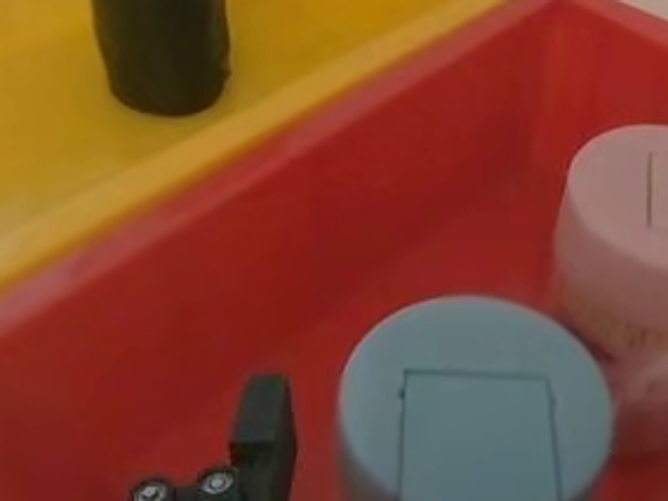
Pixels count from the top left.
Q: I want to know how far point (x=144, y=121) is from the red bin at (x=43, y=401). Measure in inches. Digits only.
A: 6.2
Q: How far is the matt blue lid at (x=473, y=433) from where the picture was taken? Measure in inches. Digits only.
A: 6.4
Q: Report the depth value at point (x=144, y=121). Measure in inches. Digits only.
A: 13.9
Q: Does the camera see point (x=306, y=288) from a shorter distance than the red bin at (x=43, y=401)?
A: Nope.
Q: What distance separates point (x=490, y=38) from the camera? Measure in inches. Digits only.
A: 10.9
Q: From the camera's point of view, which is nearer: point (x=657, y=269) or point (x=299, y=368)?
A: point (x=657, y=269)
